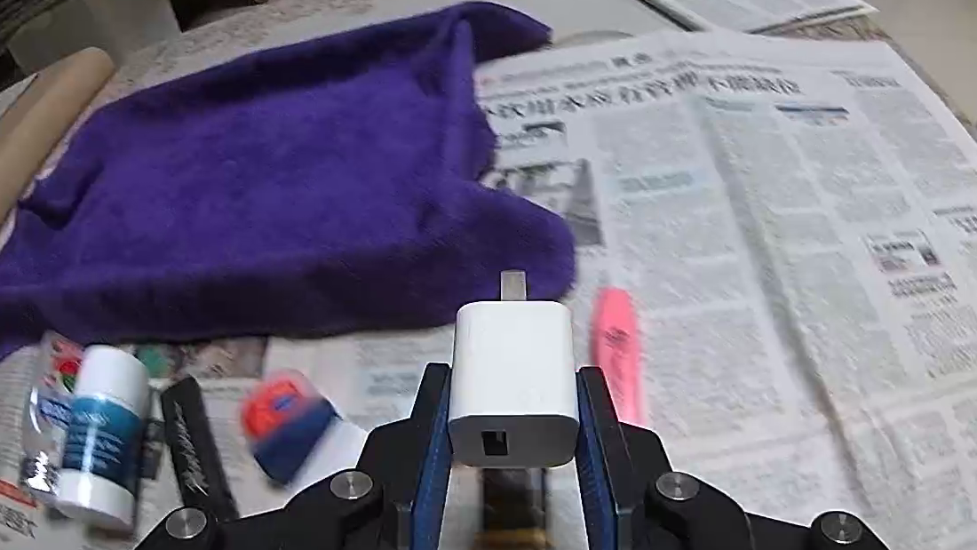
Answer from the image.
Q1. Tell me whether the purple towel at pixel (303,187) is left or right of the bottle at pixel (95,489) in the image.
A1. Right.

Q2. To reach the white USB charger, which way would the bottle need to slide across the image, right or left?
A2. Right.

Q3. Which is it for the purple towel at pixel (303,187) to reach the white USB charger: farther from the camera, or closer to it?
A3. Closer.

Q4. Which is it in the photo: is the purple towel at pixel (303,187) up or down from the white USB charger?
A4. Up.

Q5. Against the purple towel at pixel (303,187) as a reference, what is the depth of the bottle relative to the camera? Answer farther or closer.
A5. Closer.

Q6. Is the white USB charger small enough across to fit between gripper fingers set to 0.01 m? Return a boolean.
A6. False

